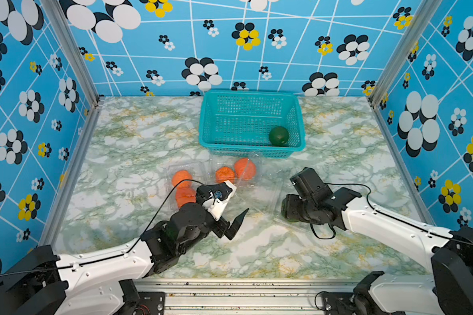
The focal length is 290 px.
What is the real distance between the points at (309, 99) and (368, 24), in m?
0.349
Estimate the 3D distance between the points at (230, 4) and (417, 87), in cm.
70.1
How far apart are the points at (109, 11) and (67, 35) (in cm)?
17.9
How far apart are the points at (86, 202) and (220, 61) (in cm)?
68.8
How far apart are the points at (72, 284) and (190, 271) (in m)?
0.425
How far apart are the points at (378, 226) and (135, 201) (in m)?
0.688
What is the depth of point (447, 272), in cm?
41.6
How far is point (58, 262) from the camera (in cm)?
46.3
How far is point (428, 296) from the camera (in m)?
0.491
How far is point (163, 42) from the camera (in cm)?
107.1
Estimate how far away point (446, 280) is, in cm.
42.3
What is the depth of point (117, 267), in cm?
52.3
